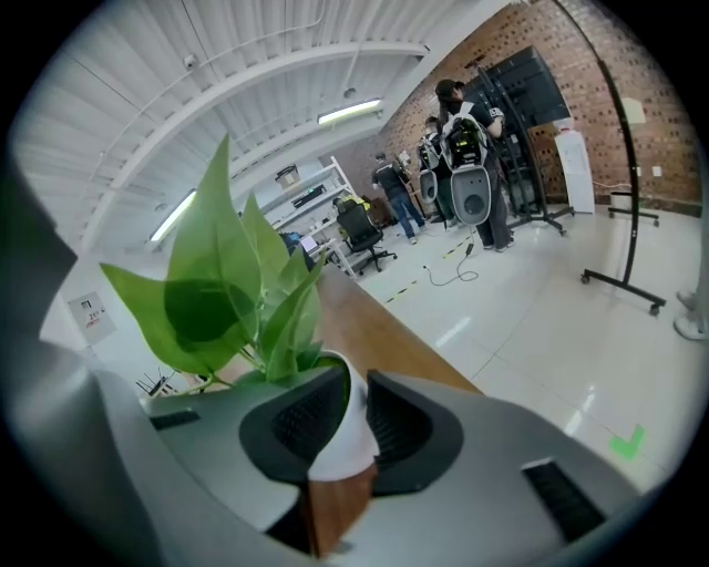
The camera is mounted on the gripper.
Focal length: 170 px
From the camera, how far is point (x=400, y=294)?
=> 165.2 centimeters.
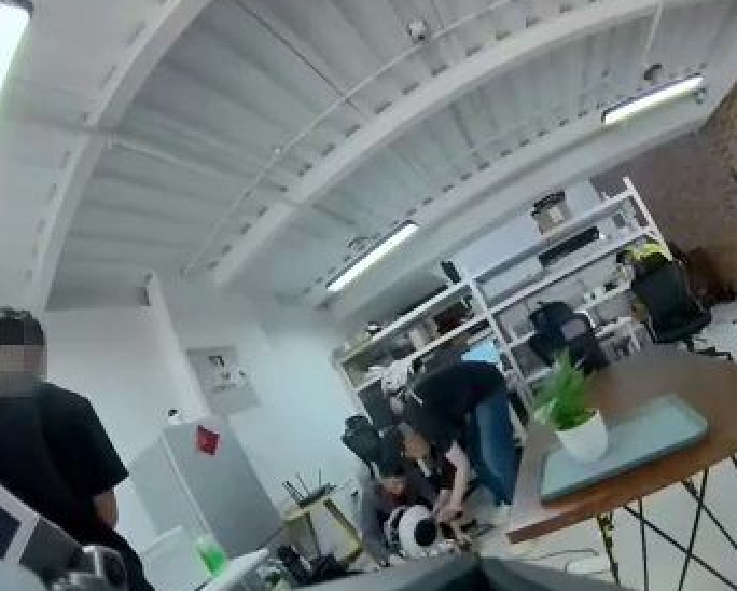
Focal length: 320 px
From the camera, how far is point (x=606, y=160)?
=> 320.9 centimeters.
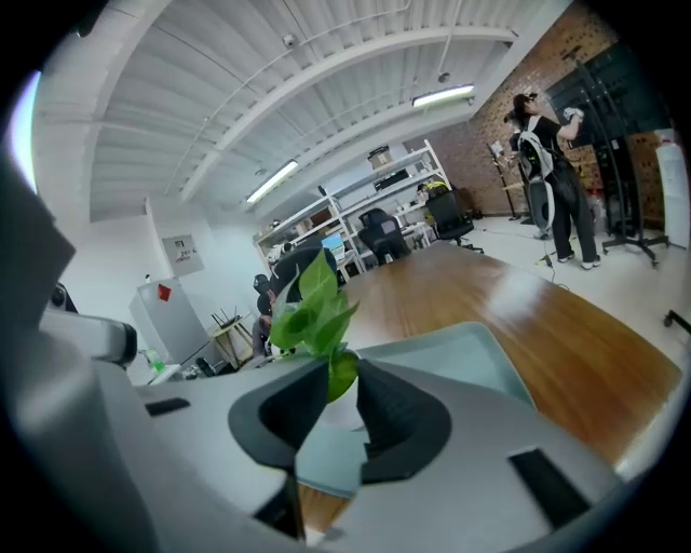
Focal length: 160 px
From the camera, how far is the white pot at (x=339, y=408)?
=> 20.1 centimeters.
